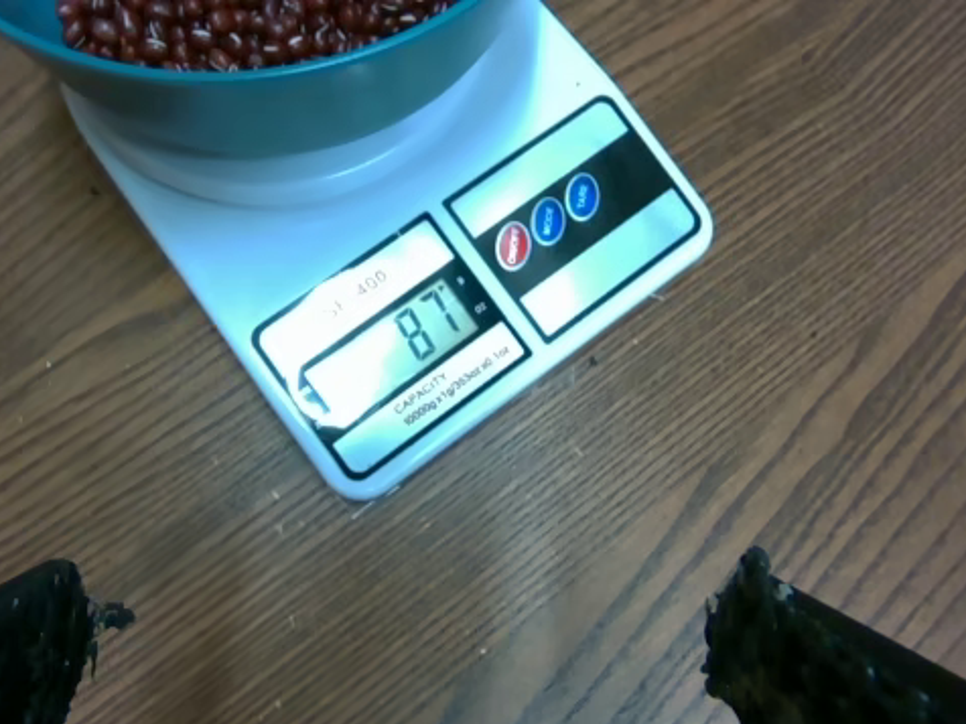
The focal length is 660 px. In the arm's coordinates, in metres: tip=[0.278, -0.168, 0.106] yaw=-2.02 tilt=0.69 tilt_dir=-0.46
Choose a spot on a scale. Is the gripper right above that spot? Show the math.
Scale: pixel (404, 262)
Going straight down, the gripper lands at: (407, 560)
Offset right in the image: about -0.002 m
Offset up in the image: about 0.090 m
Image right, in the arm's axes = (cos(yaw), sin(yaw)) = (cos(-2.02), sin(-2.02)) = (-0.434, -0.901)
Image up, in the arm's axes = (-sin(yaw), cos(yaw)) = (0.901, -0.434)
Move = offset right * image right + offset up * image up = -0.002 * (-0.434, -0.901) + 0.090 * (0.901, -0.434) = (0.082, -0.037) m
Target = tip + move = (0.278, -0.168) + (0.082, -0.037) = (0.360, -0.205) m
Distance to move = sqrt(0.082^2 + (-0.037)^2) = 0.090 m
Lined up (within 0.02 m)? 0.090 >= 0.02, so no
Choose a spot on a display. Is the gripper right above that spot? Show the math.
Display: pixel (404, 341)
Going straight down, the gripper lands at: (407, 560)
Offset right in the image: about -0.003 m
Offset up in the image: about 0.065 m
Image right, in the arm's axes = (cos(yaw), sin(yaw)) = (cos(-2.02), sin(-2.02)) = (-0.434, -0.901)
Image up, in the arm's axes = (-sin(yaw), cos(yaw)) = (0.901, -0.434)
Move = offset right * image right + offset up * image up = -0.003 * (-0.434, -0.901) + 0.065 * (0.901, -0.434) = (0.060, -0.026) m
Target = tip + move = (0.278, -0.168) + (0.060, -0.026) = (0.338, -0.194) m
Distance to move = sqrt(0.060^2 + (-0.026)^2) = 0.065 m
Lined up (within 0.02 m)? 0.065 >= 0.02, so no
